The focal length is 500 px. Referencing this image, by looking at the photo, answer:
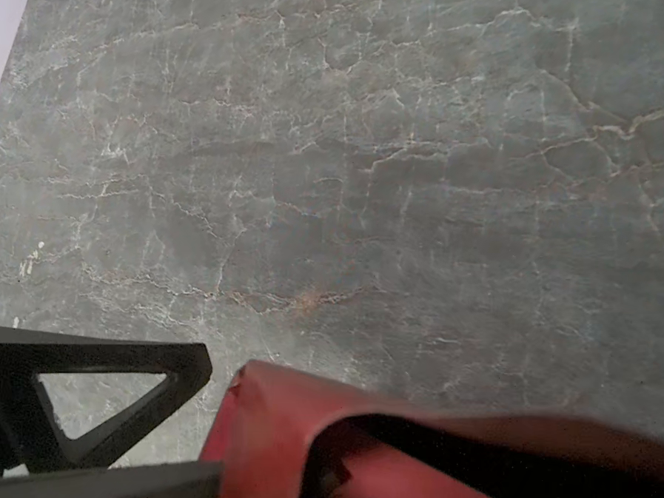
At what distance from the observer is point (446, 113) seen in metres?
0.269

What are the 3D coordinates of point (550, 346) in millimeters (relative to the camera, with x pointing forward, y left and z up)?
(225, -87, -39)

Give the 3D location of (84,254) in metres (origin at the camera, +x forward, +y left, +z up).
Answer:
(0.357, 0.190, -0.003)

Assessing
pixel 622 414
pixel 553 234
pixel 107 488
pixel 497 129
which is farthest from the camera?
pixel 497 129

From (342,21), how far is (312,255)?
0.425 ft

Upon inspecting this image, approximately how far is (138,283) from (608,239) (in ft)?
0.858

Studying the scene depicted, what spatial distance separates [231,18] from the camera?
34.9cm

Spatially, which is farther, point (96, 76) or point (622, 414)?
point (96, 76)

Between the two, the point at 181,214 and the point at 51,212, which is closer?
the point at 181,214

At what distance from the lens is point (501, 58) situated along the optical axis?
26.6 cm

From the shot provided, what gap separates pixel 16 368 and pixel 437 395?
0.580ft

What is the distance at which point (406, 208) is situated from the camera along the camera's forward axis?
26.4 cm

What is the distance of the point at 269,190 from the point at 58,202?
20.7 cm

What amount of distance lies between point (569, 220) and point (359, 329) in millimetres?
99

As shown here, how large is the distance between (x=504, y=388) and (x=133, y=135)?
294 mm

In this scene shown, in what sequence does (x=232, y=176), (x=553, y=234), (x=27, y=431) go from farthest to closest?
(x=232, y=176), (x=553, y=234), (x=27, y=431)

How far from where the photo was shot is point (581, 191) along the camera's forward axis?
0.236 m

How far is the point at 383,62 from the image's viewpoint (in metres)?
0.291

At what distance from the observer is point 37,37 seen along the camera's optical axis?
1.494 ft

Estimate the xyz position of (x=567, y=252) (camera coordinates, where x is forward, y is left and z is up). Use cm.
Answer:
(23.2, -9.4, -0.3)

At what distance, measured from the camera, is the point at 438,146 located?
0.873 ft

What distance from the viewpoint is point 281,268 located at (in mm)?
284

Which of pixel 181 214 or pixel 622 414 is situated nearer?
pixel 622 414
